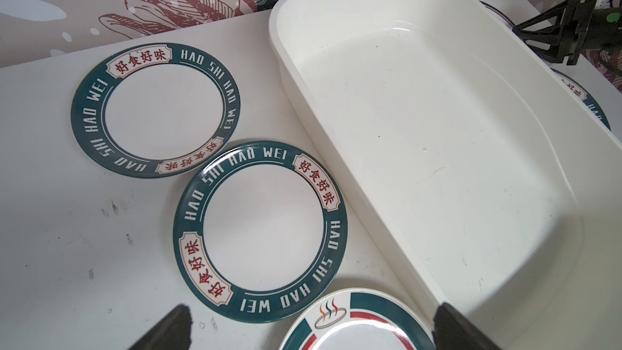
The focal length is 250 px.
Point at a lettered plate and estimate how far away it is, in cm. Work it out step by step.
Position in the image: (260, 230)
Edge pixels: (210, 161), (310, 303)
Span in the image = √((310 − 210)² + (303 − 161)²) = 174 px
Real span ≈ 17.7 cm
Depth = focal length × real span ÷ span in the image = 250 × 17.7 ÷ 174 = 25.4 cm
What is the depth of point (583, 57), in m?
0.531
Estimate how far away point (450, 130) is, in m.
0.379
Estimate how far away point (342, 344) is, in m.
0.247
